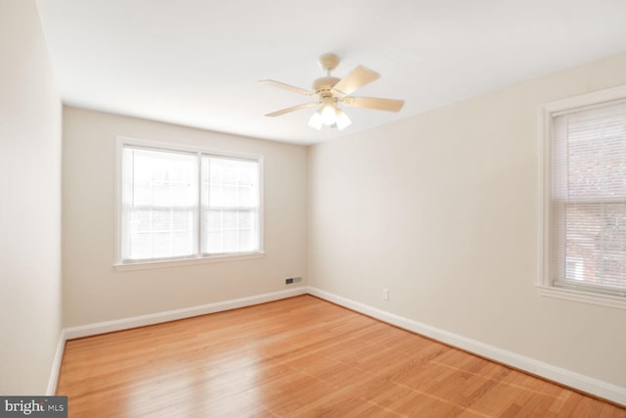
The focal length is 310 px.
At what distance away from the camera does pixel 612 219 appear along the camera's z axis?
232 centimetres

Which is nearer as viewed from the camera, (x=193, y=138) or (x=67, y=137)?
(x=67, y=137)

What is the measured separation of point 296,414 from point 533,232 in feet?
7.94

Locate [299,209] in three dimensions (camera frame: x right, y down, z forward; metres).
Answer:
(-0.23, 0.00, 5.31)

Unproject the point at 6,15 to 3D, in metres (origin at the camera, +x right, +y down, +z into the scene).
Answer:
(-1.18, -0.75, 1.19)

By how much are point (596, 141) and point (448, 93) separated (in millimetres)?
1227

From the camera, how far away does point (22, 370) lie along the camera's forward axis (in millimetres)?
1501

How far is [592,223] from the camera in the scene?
2.42 meters

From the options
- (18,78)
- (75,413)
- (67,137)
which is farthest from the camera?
(67,137)

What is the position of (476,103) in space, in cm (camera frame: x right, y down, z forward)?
(163, -105, 308)

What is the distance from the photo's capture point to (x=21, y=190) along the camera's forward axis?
1473 mm

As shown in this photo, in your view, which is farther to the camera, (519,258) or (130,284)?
(130,284)

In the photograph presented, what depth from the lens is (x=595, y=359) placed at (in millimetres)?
2348

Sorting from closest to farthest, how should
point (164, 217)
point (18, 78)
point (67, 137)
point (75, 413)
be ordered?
point (18, 78) → point (75, 413) → point (67, 137) → point (164, 217)

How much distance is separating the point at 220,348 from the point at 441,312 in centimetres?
237

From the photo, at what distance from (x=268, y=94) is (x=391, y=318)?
9.78 feet

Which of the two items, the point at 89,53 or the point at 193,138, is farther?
the point at 193,138

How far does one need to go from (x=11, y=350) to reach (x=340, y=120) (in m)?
2.24

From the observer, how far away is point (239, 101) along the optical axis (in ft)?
10.5

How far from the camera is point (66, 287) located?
336 centimetres

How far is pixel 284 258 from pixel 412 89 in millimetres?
3241

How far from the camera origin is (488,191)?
2.98 meters

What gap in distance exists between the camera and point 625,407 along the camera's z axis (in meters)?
2.19
